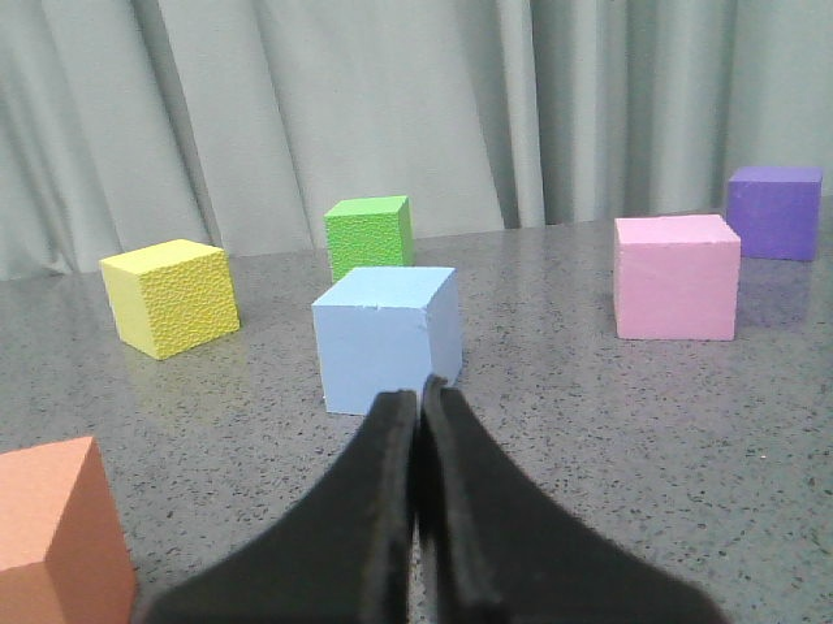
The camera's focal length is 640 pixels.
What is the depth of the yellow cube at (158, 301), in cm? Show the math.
Actual span ~ 8.2 cm
Edges: (114, 313), (231, 283)
Apparent span = sqrt((231 - 114)**2 + (313 - 283)**2) = 121 px
Depth = focal length * actual span / apparent span = 640 * 8.2 / 121 = 43.4 cm
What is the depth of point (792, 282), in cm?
44.0
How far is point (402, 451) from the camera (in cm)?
9.5
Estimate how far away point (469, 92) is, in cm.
61.2
